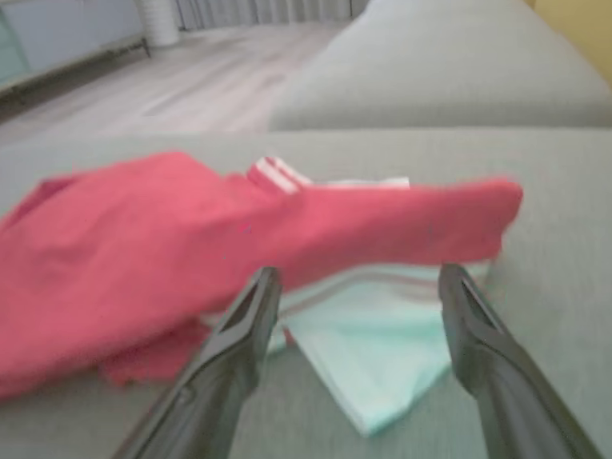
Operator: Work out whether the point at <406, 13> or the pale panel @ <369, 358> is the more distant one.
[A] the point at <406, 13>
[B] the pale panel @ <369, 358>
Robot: A
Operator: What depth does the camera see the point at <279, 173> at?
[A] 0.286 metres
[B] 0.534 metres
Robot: A
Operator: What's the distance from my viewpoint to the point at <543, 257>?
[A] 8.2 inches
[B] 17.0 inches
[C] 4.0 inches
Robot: A
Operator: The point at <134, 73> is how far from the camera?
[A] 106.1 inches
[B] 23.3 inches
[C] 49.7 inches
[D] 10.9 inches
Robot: A
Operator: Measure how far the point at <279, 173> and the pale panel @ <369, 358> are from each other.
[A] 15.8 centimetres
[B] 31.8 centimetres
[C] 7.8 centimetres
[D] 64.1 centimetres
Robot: A
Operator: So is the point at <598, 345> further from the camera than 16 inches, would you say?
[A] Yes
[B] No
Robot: B
